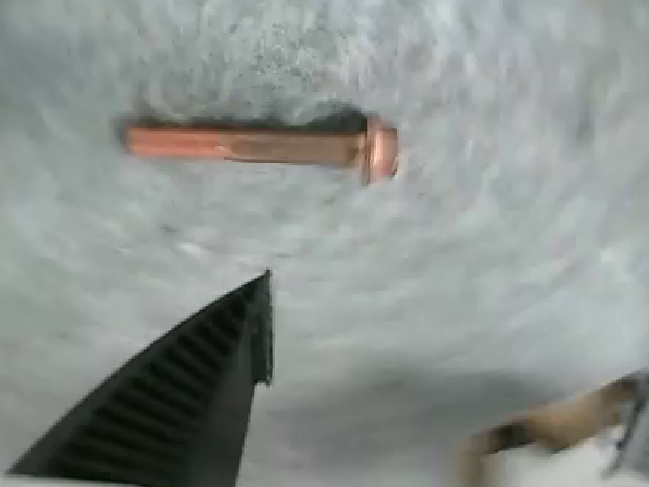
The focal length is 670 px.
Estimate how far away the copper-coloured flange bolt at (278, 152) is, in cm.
19.0
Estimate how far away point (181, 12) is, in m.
0.170
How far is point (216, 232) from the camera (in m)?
0.203
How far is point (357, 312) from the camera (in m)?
0.223
